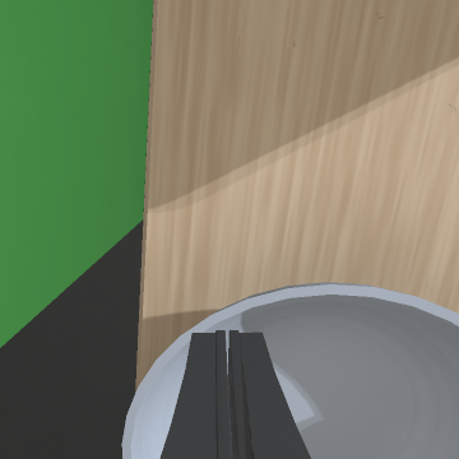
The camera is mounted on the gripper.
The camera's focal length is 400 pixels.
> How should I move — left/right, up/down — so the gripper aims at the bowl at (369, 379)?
5.6 cm to the right, then 4.5 cm down
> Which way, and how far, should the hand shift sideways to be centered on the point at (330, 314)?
3.8 cm to the right
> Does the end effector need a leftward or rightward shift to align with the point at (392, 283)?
Right
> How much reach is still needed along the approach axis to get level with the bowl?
Around 5.1 cm
